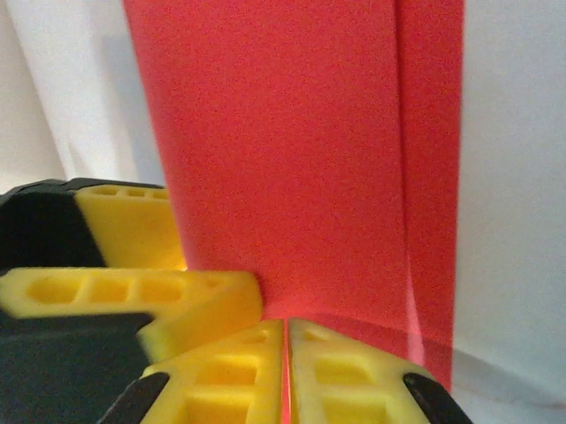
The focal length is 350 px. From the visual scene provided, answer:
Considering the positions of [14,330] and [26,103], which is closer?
[14,330]

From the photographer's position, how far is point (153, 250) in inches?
5.95

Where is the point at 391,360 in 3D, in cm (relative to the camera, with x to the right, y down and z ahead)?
(2.2, 2.9, 6.8)

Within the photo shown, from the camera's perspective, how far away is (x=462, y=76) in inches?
2.54

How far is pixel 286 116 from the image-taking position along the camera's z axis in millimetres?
91

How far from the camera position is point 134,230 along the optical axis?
0.482 feet

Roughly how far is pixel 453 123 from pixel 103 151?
1.019 ft

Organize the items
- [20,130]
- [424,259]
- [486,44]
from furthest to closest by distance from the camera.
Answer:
[20,130], [424,259], [486,44]

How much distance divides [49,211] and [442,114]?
14.3 cm

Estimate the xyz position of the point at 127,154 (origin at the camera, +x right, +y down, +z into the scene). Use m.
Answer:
(-0.113, -0.043, 0.254)

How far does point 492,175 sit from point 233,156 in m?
0.067

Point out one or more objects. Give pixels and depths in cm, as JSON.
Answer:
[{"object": "paper", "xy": [292, 150], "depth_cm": 9.3}]

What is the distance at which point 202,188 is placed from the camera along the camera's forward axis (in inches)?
4.53

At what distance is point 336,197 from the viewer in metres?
0.091

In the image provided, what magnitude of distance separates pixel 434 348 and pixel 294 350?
3.9 cm

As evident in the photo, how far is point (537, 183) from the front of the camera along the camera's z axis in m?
0.060

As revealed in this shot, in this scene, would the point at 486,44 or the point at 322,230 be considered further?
the point at 322,230

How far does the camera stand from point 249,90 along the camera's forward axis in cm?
9.4
